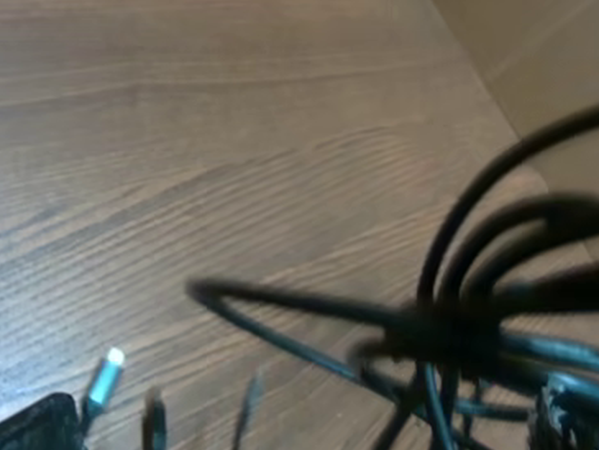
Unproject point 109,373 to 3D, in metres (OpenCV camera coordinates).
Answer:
(-0.139, 0.109, 0.390)

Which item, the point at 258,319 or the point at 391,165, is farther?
the point at 391,165

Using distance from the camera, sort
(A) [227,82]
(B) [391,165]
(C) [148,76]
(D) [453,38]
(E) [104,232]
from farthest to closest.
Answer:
(D) [453,38]
(B) [391,165]
(A) [227,82]
(C) [148,76]
(E) [104,232]

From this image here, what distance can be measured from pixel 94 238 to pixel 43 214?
4.1 cm

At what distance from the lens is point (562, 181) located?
35.07 inches

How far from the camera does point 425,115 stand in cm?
78.4

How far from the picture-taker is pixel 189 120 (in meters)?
0.534

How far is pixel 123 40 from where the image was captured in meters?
0.532

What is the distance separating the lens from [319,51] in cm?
70.6

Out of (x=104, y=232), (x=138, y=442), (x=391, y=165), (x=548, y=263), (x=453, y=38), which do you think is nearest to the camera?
(x=138, y=442)

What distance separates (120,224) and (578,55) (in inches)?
29.47

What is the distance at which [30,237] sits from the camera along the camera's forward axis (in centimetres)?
40.1

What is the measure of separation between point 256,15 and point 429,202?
321 millimetres

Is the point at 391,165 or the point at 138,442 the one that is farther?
the point at 391,165

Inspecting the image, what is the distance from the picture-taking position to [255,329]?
45.9 cm

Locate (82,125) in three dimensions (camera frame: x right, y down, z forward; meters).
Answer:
(-0.187, -0.086, 0.467)

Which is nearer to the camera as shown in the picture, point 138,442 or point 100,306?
point 138,442

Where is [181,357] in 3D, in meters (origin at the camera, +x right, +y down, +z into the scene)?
(-0.094, 0.105, 0.424)

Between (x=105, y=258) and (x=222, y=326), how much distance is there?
0.362ft

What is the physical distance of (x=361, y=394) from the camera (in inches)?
19.87

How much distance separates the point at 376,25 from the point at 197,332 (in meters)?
0.581

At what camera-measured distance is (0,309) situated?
369 mm

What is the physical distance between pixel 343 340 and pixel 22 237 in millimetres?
296
